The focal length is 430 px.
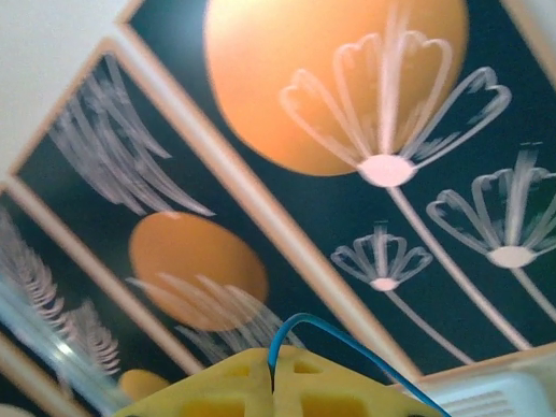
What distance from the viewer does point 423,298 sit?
54.5cm

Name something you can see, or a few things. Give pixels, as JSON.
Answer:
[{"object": "blue cable", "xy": [369, 357]}]

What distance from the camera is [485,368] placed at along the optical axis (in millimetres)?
564

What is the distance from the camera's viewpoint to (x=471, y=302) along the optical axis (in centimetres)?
52.7

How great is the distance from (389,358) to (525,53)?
42.5cm

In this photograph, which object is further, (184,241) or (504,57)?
(184,241)

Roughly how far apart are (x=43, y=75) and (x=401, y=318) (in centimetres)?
57.8

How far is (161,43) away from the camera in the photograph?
0.48m

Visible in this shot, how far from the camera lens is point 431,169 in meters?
0.46

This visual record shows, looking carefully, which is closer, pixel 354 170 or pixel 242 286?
pixel 354 170

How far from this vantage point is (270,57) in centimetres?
45.4

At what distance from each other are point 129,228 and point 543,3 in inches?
22.38

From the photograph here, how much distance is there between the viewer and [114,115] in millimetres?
551

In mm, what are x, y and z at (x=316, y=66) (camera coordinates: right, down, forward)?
(40, -148, 444)

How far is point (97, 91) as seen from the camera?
1.777 ft

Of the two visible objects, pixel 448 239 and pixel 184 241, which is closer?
pixel 448 239

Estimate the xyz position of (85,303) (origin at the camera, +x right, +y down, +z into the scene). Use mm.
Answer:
(-361, 178, 778)

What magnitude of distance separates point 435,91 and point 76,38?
42.2 cm
